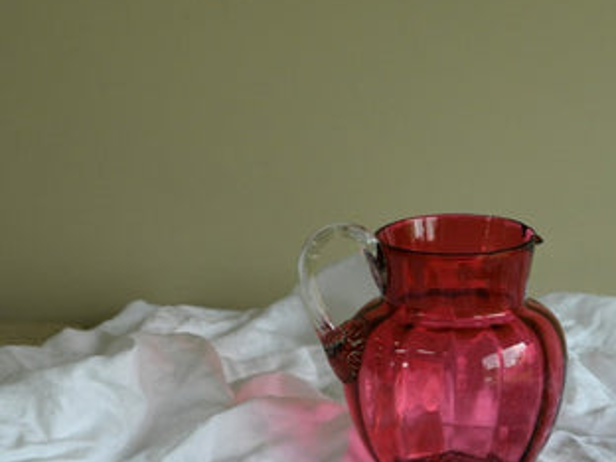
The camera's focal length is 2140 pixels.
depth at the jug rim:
136 cm
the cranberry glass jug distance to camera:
129 cm
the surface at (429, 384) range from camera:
129 cm
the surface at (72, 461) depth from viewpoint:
136 cm
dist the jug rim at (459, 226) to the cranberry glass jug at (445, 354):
11 cm
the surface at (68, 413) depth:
140 cm
